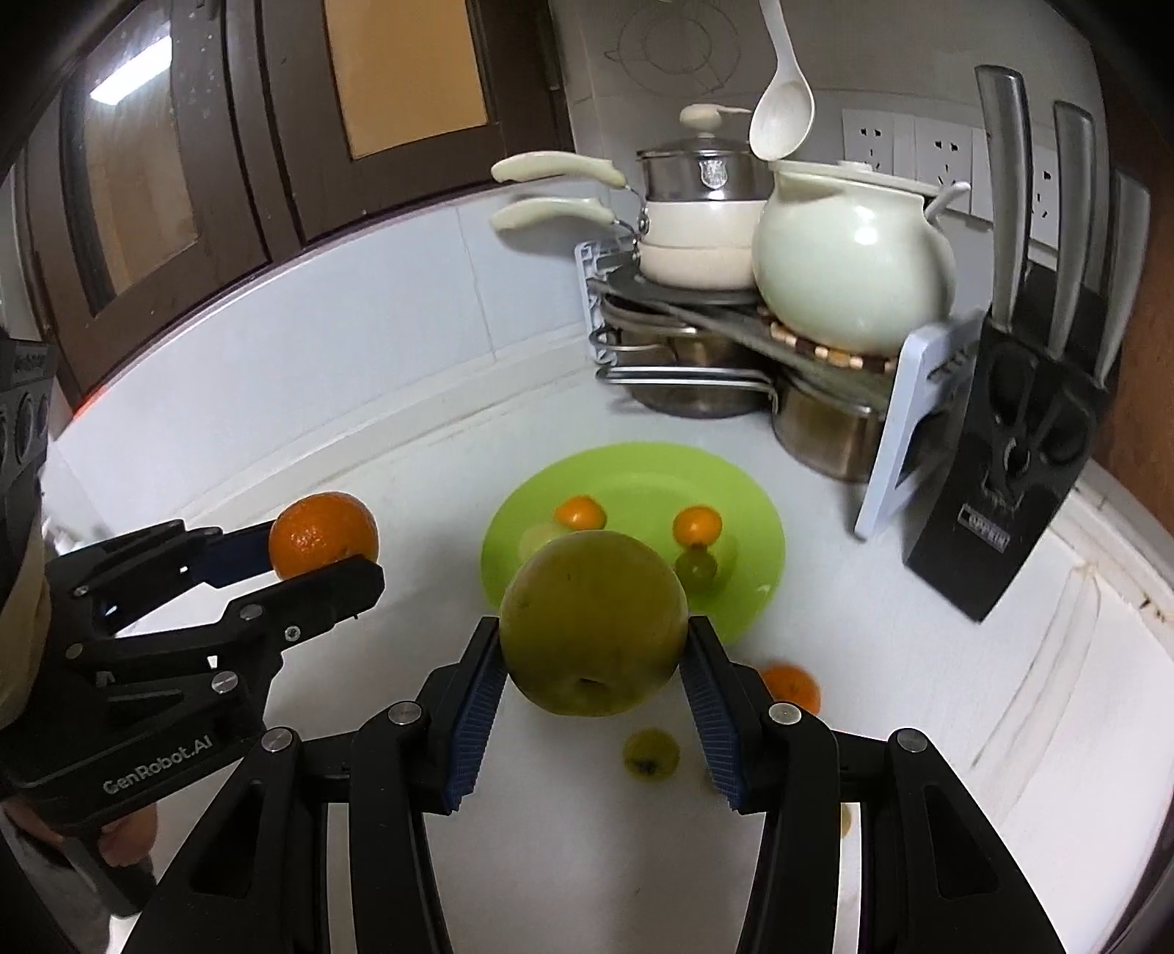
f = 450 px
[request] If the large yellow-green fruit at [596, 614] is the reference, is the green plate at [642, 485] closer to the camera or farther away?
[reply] farther
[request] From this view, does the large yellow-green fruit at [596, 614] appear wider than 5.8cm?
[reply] No
